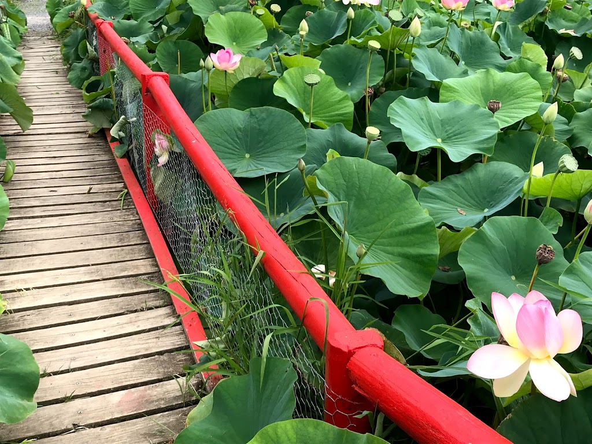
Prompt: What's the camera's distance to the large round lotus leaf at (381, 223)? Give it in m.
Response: 2.7 m

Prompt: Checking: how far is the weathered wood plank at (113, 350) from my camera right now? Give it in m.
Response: 3.2 m

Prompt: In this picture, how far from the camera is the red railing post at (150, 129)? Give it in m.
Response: 3.9 m

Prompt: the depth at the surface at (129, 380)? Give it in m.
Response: 3.1 m

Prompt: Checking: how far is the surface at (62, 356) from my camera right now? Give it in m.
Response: 3.2 m

